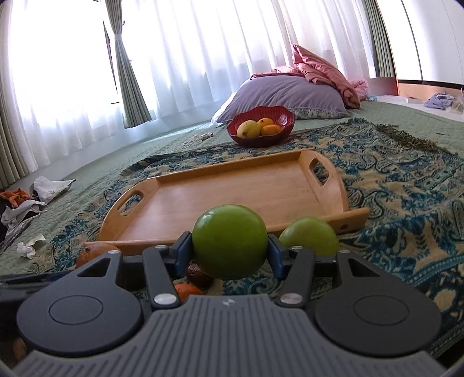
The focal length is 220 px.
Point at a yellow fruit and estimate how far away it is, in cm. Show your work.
Location: (248, 128)
Edges: (237, 129), (260, 129)
Size in the image = 260 − 237 = 23 px
Real size ≈ 6.9 cm
Depth = focal length × real size ÷ size in the image = 220 × 6.9 ÷ 23 = 66.0 cm
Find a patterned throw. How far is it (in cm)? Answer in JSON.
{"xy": [409, 182], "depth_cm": 24.7}
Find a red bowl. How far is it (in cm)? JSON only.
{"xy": [279, 114], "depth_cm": 68.2}
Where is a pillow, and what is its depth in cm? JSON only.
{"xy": [308, 100], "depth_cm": 88.2}
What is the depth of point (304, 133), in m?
0.638
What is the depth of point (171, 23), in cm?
144.1
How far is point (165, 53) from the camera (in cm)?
155.2
